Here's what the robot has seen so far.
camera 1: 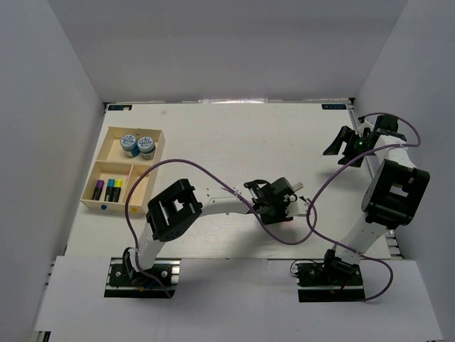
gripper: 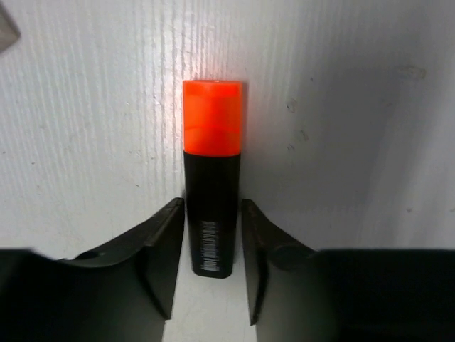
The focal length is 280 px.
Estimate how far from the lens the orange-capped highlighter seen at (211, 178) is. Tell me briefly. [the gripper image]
The orange-capped highlighter seen at (211, 178) appears at a camera distance of 13.1 cm.
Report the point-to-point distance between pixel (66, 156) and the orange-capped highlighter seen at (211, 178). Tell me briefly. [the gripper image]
The distance separating pixel (66, 156) and the orange-capped highlighter seen at (211, 178) is roughly 8.5 cm.
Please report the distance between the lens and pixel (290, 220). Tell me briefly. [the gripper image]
The camera is separated from pixel (290, 220) by 15.0 cm.
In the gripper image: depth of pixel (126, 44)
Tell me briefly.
Pixel (126, 44) has a depth from the camera of 12.8 cm.
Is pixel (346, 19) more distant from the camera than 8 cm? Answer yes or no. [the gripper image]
Yes.
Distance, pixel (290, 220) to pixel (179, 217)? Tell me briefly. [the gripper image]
Pixel (290, 220) and pixel (179, 217) sit about 6.0 cm from each other.
